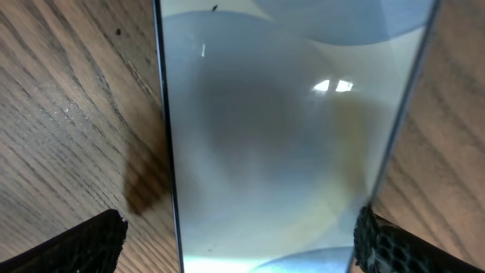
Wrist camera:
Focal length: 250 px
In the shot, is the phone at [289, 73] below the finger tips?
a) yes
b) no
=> b)
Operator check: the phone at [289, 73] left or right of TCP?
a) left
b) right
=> b)
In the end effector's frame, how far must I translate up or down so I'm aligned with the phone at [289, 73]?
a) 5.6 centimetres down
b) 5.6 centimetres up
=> b)
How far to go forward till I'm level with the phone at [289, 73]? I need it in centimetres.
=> 0.9 centimetres
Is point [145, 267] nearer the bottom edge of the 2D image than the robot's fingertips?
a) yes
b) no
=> a)
